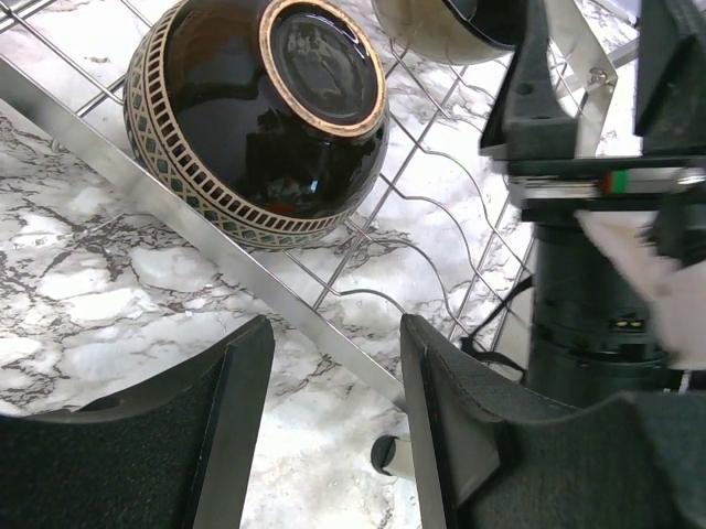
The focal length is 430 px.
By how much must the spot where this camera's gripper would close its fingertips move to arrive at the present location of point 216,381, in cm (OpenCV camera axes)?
(-2.2, 0.5, -6.0)

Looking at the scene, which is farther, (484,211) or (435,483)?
(484,211)

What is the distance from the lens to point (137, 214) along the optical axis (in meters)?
0.21

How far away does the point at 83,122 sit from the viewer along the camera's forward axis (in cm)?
14.0

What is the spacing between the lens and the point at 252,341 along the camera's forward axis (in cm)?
11.6

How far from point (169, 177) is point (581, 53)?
37.3 centimetres

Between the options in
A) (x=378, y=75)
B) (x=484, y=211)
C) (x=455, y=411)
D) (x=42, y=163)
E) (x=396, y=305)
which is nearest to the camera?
(x=455, y=411)

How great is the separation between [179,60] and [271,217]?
60 mm

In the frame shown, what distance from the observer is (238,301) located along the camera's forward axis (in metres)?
0.23

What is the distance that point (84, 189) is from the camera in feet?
0.65

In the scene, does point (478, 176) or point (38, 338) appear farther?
point (478, 176)

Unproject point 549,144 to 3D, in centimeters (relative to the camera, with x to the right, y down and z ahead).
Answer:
(6.1, -4.0, 13.7)

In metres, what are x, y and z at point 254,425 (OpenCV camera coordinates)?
(-0.028, 0.042, 0.117)

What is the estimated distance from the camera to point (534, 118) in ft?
0.47

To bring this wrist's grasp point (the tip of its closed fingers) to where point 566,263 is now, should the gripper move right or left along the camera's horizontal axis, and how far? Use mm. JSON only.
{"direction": "right", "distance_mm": 92}

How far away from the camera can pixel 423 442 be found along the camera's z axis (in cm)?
9.9

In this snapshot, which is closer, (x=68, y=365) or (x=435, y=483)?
(x=435, y=483)

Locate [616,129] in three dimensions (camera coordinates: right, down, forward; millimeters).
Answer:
(334, -182, 552)

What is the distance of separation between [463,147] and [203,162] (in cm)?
27.1

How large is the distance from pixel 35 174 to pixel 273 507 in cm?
19.7

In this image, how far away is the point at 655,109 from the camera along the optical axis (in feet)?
0.64

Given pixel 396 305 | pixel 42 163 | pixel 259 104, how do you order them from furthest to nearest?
pixel 396 305, pixel 42 163, pixel 259 104

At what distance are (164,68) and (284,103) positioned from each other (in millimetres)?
42

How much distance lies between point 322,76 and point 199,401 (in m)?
0.12

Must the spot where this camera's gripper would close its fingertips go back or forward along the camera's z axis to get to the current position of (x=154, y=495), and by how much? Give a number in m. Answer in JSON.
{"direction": "back", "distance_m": 0.087}

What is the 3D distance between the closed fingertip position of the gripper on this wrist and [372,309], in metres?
0.14

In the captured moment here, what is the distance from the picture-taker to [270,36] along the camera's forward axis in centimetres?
14.4
